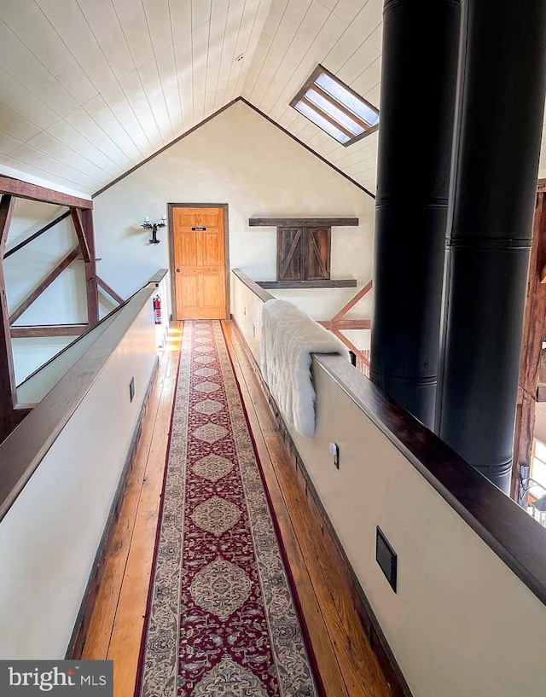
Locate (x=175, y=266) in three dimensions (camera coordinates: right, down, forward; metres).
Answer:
(-1.55, -1.30, 8.12)

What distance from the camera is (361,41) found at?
423 centimetres

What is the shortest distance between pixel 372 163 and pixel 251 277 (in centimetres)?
256

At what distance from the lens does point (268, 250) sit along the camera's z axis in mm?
8305

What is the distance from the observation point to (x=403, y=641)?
4.66 feet

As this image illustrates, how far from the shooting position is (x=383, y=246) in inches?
84.3

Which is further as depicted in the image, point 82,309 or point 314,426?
point 82,309

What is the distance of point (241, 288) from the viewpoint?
21.3 ft

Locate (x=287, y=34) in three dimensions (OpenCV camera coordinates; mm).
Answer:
(141, -2962, 4832)

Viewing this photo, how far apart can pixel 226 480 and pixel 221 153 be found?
247 inches

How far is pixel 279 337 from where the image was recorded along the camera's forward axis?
2.87 metres

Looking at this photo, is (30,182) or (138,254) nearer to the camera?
(30,182)

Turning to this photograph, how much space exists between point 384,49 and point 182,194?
6.25m

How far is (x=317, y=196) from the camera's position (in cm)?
826

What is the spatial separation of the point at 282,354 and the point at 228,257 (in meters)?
5.73

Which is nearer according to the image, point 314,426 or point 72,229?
point 314,426

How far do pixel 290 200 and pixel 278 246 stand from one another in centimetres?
76

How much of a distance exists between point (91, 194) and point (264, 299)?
4.52 meters

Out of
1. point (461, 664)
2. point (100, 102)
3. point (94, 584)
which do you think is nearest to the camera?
point (461, 664)

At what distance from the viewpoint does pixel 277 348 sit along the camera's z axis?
2900mm

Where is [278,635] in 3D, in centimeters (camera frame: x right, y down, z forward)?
(2, 98, 175)

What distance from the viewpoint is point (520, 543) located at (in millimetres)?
921

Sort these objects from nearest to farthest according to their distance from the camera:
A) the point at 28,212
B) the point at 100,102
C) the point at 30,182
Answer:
the point at 100,102
the point at 30,182
the point at 28,212
